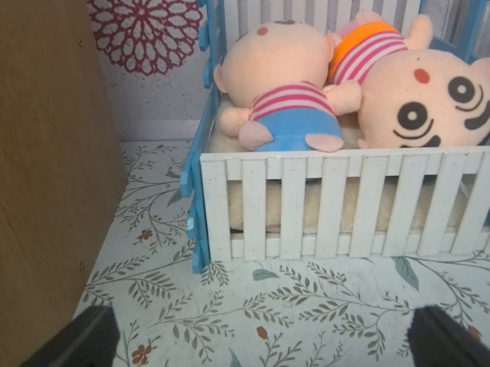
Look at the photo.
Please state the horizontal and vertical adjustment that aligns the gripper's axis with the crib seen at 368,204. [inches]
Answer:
3.4 in to the right, then 2.8 in down
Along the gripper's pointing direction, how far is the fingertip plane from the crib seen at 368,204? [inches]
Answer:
6.1 in
